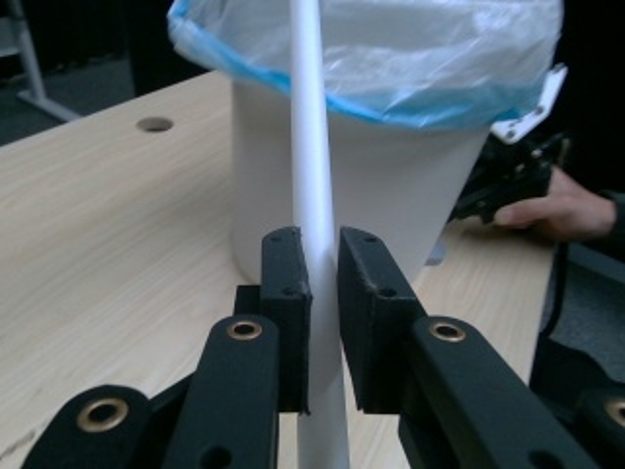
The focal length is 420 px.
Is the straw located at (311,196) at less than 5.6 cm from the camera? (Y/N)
N.
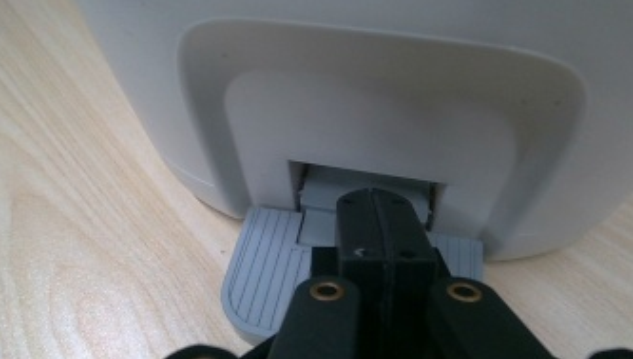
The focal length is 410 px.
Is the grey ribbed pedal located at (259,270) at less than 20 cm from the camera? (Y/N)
Y.
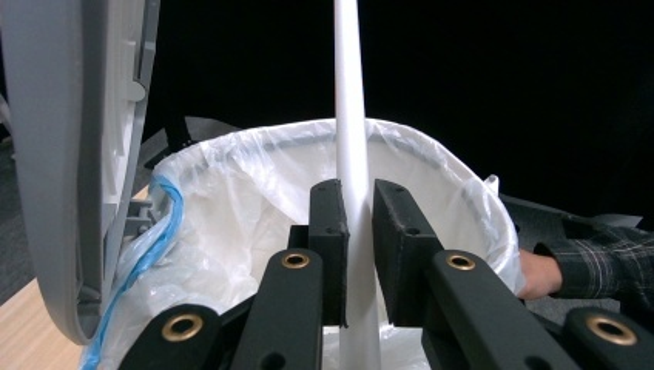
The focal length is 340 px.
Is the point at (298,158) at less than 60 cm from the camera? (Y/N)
Y.
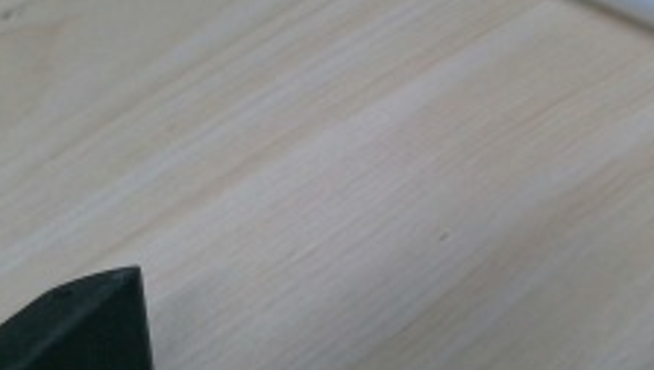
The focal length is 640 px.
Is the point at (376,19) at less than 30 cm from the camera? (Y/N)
Y.
